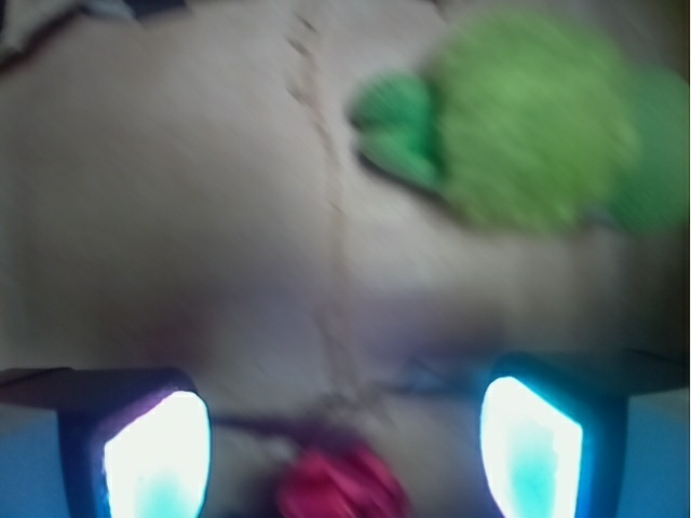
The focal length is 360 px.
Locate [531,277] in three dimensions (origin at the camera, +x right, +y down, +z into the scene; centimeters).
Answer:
(5.6, 0.4, 9.5)

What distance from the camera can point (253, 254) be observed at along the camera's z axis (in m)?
0.093

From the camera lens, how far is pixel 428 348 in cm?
9.7

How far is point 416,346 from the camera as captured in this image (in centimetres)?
9.7

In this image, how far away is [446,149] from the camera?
72mm

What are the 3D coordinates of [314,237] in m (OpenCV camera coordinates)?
(-0.004, -0.007, 0.093)

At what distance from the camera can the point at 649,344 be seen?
0.091m

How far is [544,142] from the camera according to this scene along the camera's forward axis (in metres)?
0.063

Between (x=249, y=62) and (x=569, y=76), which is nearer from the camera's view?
(x=569, y=76)

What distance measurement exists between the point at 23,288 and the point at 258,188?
70 millimetres

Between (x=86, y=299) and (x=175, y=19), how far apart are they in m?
0.075

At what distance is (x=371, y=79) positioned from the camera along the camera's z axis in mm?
89

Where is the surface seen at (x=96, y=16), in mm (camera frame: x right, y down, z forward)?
(-58, -62, 81)

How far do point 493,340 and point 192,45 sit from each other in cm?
11.0

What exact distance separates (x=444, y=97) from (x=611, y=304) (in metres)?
0.074

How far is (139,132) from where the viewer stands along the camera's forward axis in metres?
0.087

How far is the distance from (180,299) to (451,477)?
0.301 ft

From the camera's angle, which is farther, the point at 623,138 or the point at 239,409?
the point at 239,409

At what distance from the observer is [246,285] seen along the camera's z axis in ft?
0.309

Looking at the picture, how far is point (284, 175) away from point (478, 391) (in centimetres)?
8.0
